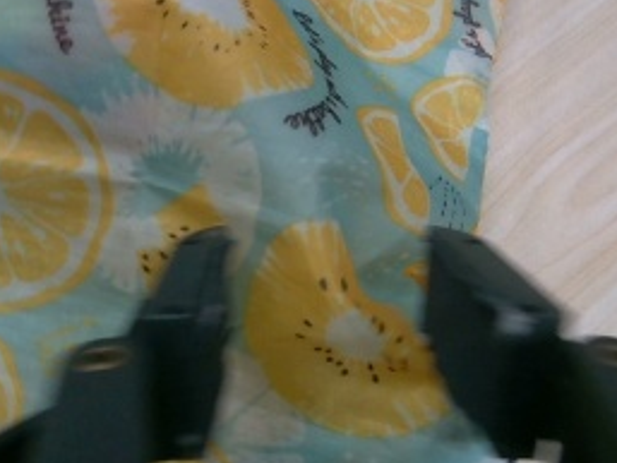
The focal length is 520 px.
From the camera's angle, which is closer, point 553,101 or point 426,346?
point 426,346

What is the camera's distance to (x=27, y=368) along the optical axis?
0.113m

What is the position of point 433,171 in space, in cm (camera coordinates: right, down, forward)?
(3.6, -1.7, 15.3)

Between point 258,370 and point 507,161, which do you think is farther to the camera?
point 507,161

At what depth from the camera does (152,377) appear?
73 millimetres

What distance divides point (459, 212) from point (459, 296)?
0.063 meters

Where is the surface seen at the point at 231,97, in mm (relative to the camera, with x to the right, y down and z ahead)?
(-22, -38, 145)

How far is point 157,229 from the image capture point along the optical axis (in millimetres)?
134

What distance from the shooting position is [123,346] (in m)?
0.072

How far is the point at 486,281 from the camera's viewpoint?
8.1 cm

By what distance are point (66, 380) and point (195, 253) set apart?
35 mm

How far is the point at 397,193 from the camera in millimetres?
146

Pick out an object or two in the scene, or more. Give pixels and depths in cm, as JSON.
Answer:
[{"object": "teal cloth", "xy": [75, 147], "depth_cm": 13.7}]

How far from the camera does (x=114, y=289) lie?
0.126 metres

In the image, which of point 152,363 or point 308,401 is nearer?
point 152,363

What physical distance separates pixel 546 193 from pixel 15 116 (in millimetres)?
153

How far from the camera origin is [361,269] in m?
0.133
